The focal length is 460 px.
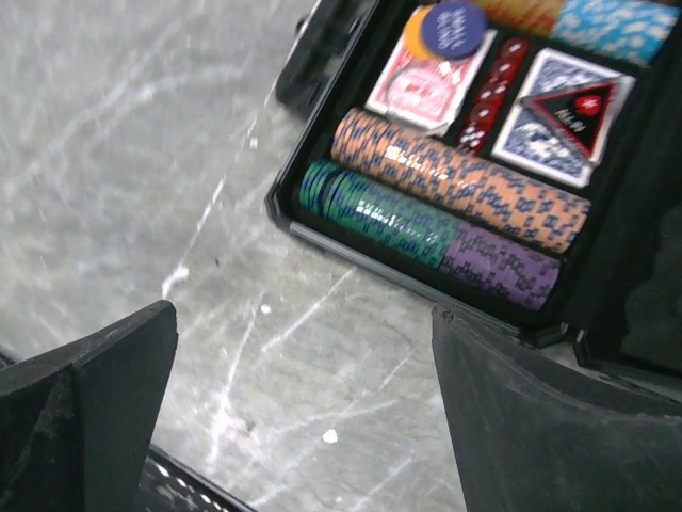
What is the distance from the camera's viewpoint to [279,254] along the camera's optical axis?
1.215 ft

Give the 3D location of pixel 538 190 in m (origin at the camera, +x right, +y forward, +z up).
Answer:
(0.128, 0.306, 0.043)

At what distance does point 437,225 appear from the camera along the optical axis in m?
0.311

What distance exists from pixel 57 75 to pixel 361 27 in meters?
0.311

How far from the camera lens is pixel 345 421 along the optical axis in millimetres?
338

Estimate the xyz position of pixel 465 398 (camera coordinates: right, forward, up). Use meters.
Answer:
(0.030, 0.114, -0.035)

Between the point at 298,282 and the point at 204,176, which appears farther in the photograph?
the point at 204,176

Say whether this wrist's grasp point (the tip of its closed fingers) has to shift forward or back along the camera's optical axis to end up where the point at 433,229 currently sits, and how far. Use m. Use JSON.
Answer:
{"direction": "forward", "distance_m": 0.161}

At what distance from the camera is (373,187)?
32.5cm

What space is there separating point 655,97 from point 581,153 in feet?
0.177

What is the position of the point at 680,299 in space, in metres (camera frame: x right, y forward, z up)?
(0.177, 0.249, -0.023)

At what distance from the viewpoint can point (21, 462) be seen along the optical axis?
7.1 cm

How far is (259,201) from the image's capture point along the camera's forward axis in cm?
38.2

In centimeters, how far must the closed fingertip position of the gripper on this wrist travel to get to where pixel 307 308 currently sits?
21.2

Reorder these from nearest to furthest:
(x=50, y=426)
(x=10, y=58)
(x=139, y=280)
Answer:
(x=50, y=426), (x=139, y=280), (x=10, y=58)

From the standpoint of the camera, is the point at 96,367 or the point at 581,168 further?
the point at 581,168

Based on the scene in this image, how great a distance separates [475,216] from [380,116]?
0.105 m

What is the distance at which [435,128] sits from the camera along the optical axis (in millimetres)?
341

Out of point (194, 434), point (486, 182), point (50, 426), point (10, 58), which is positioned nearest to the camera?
point (50, 426)

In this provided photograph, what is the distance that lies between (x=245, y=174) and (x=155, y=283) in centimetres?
11.9

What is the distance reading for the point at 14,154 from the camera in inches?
16.83

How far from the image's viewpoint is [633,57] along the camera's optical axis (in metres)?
0.329

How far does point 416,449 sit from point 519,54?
0.298 metres

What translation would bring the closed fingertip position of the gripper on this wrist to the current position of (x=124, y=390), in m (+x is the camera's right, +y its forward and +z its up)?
(-0.039, -0.041, -0.014)

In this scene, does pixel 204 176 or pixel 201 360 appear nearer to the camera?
pixel 201 360

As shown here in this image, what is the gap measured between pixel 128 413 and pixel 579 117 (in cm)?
33.2

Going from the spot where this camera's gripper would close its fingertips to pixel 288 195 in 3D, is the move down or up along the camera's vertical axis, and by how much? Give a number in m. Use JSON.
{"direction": "up", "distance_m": 0.061}
